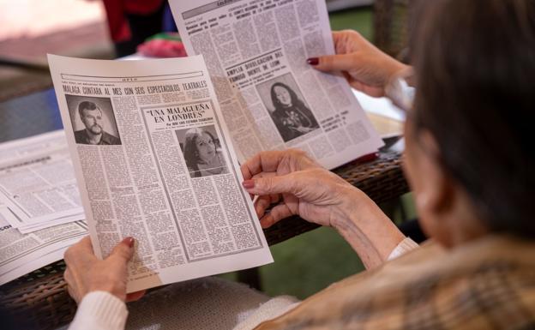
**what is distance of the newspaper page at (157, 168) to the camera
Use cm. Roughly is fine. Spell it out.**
One hundred twenty-four centimetres.

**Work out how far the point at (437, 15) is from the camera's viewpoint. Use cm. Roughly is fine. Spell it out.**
Ninety-one centimetres.

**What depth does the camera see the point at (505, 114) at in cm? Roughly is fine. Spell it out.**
Eighty-eight centimetres.

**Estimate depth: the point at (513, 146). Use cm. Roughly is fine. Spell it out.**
Eighty-eight centimetres.

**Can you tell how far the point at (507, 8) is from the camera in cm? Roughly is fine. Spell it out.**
Ninety centimetres.

